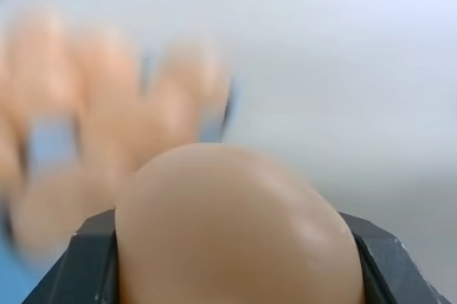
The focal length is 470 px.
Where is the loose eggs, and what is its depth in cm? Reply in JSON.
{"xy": [238, 276], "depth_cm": 7.0}
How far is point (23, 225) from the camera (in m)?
0.15
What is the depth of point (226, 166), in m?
0.08
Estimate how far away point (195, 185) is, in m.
0.07
